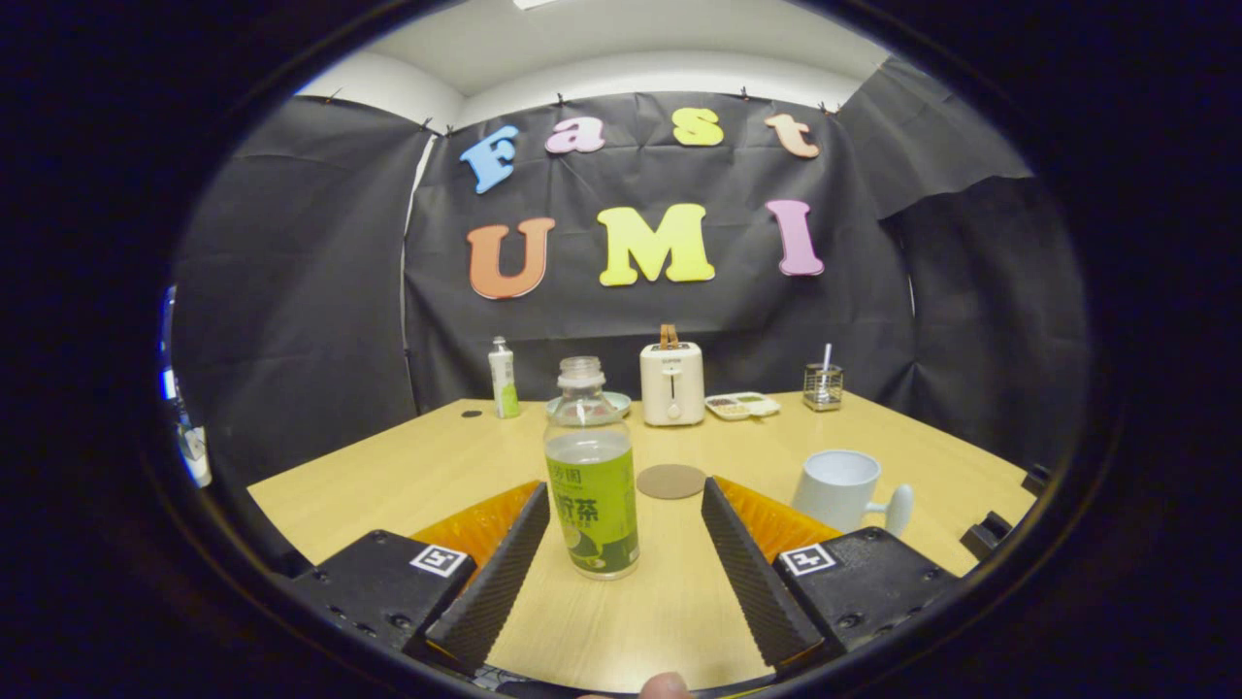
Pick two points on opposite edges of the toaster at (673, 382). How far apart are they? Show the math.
Physical size ≈ 12.2 cm
Edge pixels: (641, 384), (703, 381)
Size in pixels = sqrt((703 - 641)^2 + (384 - 381)^2) = 62 px
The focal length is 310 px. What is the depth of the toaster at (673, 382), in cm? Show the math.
Depth = focal length * physical size / size in pixels = 310 * 12.2 / 62 = 61.0 cm
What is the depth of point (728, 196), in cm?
86.7
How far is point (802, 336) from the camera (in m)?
0.859
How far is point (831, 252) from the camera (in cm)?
81.9
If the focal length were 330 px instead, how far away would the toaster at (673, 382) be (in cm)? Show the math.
Depth = focal length * physical size / size in pixels = 330 * 12.2 / 62 = 64.9 cm
